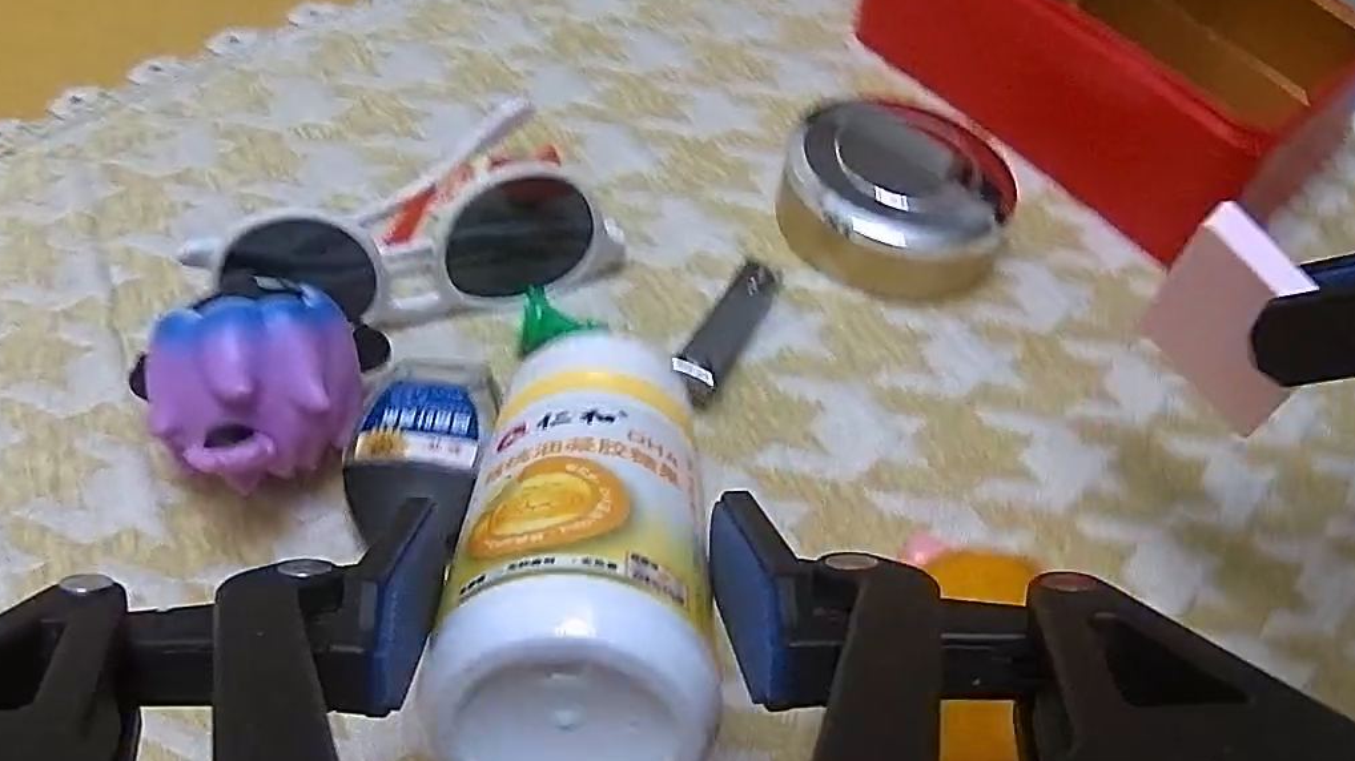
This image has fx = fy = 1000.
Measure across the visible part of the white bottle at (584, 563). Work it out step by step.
Physical size ~ 3.3 cm
Endpoints: (453, 563), (704, 563)
Size in pixels = 704 - 453 = 251 px
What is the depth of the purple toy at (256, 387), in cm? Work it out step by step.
Physical size ~ 4.5 cm
Endpoints: (207, 298), (302, 472)
Size in pixels = sqrt((302 - 207)**2 + (472 - 298)**2) = 198 px
Distance from the camera = focal length * physical size / size in pixels = 1000 * 4.5 / 198 = 22.7 cm
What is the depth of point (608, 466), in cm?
13.4
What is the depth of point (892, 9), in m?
0.373
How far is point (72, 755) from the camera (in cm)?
6.2
